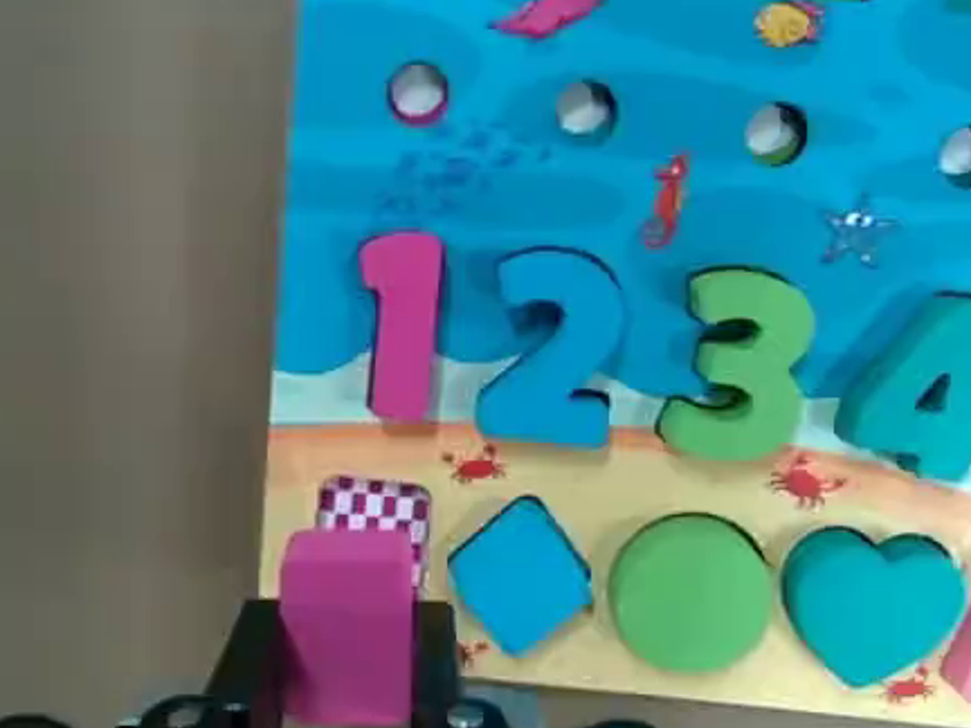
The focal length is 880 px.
### I'm curious how wide the blue diamond near (518,571) is.
2.6 cm

### How far does the blue diamond near (518,571) lie from the point of view of this shot?
17.7 cm

